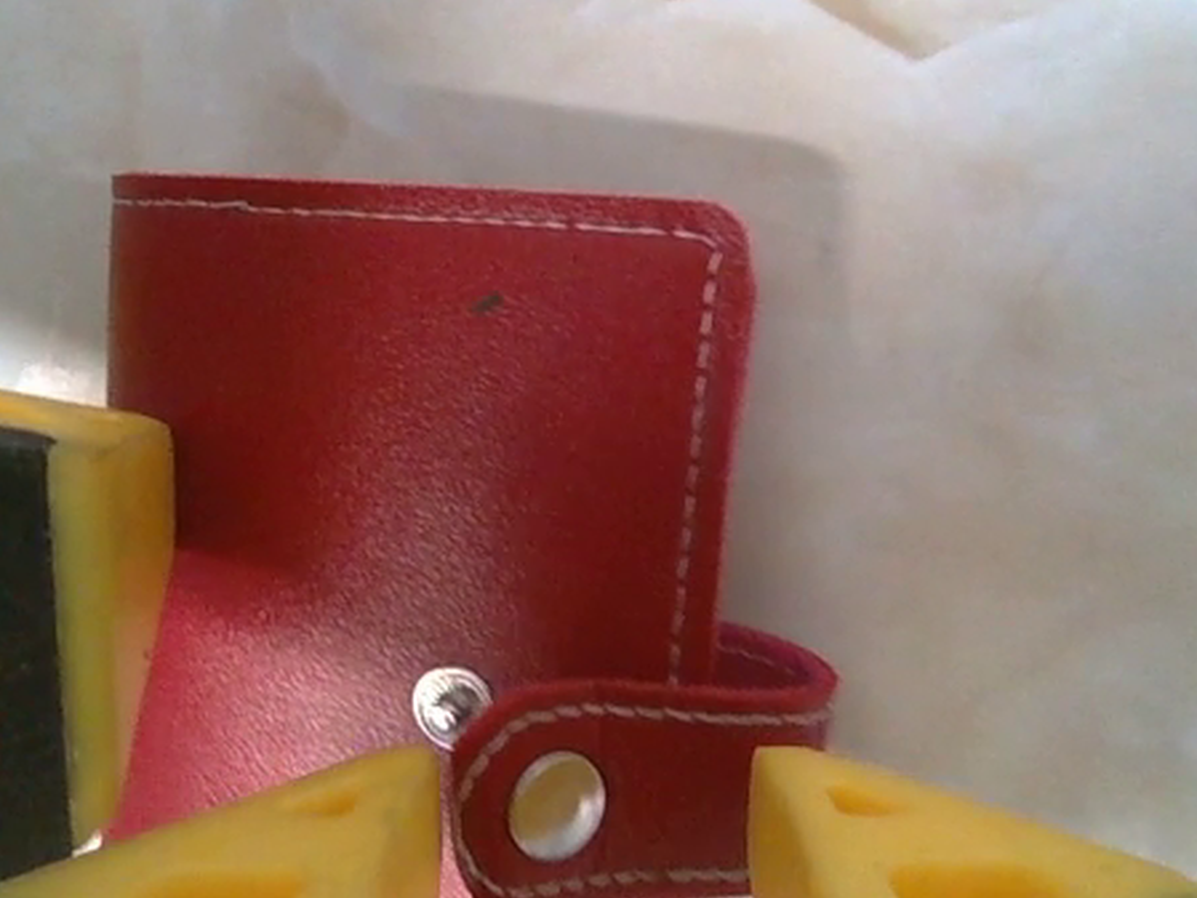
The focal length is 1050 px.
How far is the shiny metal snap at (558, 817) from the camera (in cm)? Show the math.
True size ≈ 1.0 cm
Endpoints: (558, 752), (558, 859)
Size in pixels = 859 − 752 = 107 px
Distance from the camera = focal length × true size / size in pixels = 1050 × 1.0 / 107 = 9.8 cm
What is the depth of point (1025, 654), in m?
0.106
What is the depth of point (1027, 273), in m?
0.102
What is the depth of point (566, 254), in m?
0.099
